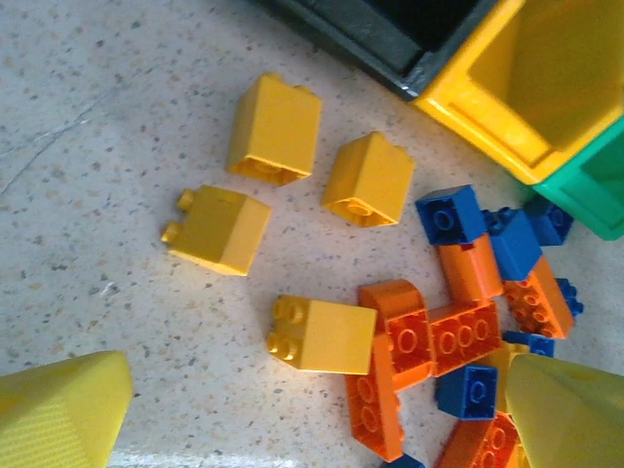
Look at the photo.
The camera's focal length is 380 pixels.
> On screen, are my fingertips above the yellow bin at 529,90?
Nope
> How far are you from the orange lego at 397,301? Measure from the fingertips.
0.126 meters
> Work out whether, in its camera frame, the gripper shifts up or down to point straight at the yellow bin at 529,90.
Up
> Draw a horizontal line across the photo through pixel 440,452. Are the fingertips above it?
Yep
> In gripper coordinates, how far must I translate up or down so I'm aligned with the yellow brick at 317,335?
Down: 0.045 meters
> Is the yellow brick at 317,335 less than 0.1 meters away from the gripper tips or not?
Yep
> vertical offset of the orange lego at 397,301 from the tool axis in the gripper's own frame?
Down: 0.057 meters
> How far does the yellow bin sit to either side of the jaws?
Right: 0.161 meters
